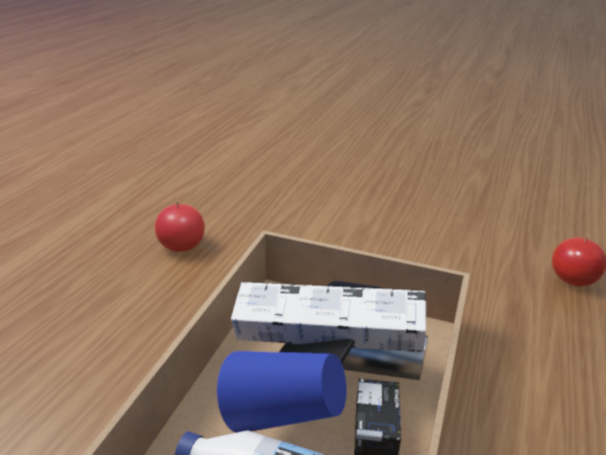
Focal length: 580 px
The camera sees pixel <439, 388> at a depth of 61 centimeters.
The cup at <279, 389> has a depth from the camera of 47 centimeters.
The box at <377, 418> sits 53 centimeters from the camera.
